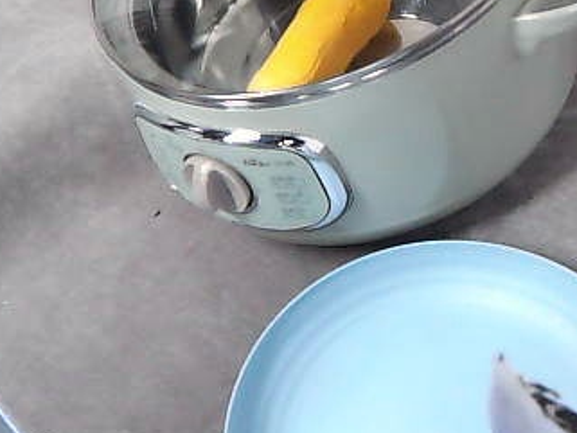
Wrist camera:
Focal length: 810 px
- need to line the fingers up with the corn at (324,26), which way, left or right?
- Going by the photo, right.
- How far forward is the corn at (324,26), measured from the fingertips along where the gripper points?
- 34.6 centimetres from the fingertips.
